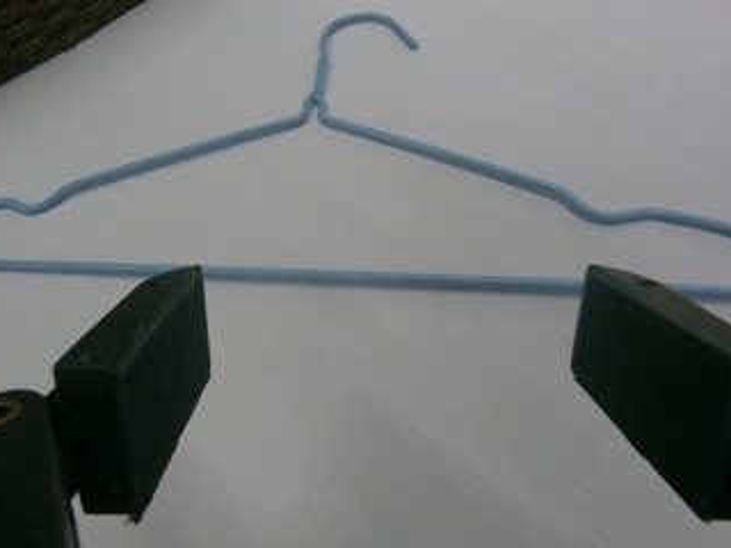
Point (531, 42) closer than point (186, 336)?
No
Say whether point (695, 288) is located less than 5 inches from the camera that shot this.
No
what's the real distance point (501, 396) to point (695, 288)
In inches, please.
3.4 inches
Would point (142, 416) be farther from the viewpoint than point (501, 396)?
No
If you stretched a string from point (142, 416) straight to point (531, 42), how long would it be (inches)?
11.5 inches
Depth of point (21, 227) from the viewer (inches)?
9.6 inches
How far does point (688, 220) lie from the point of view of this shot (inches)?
8.2 inches
